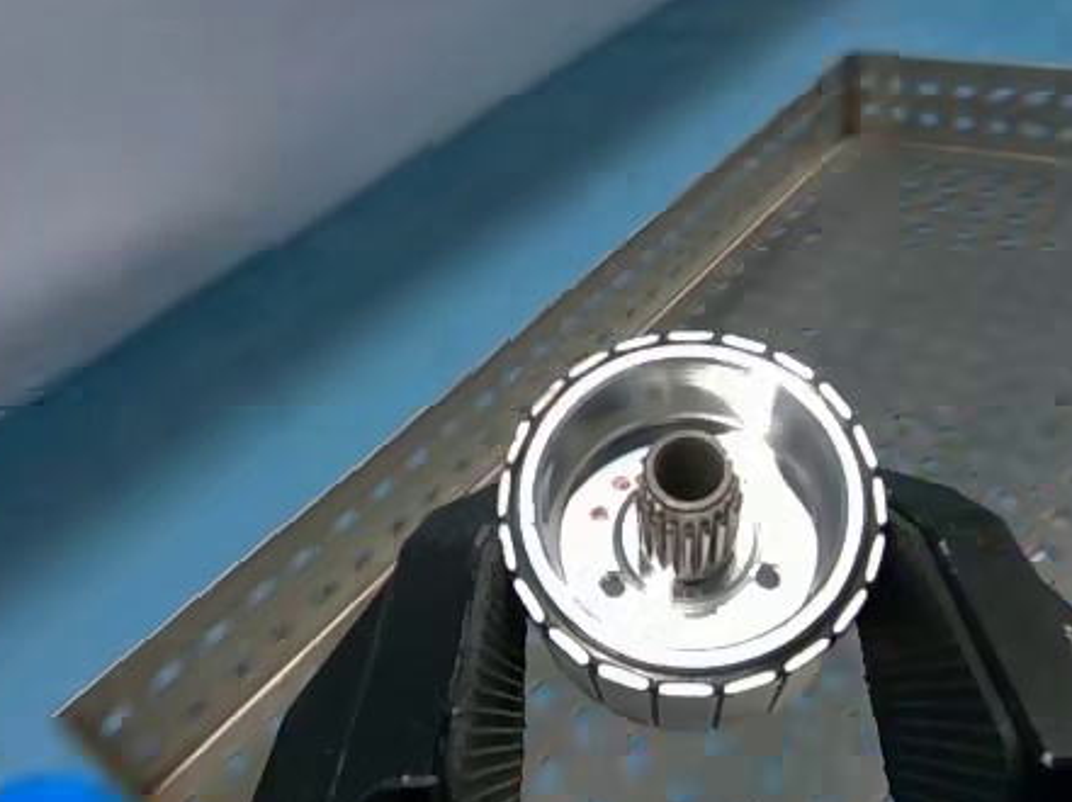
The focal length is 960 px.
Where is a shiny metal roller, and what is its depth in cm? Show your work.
Location: (691, 555)
Opposite edges: (595, 356), (797, 688)
Size in the image = √((797 - 595)² + (688 - 356)²) = 389 px
Real size ≈ 3.6 cm
Depth = focal length × real size / size in the image = 960 × 3.6 / 389 = 8.9 cm
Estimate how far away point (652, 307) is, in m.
0.405
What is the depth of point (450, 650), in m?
0.069
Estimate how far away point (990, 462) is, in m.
0.306
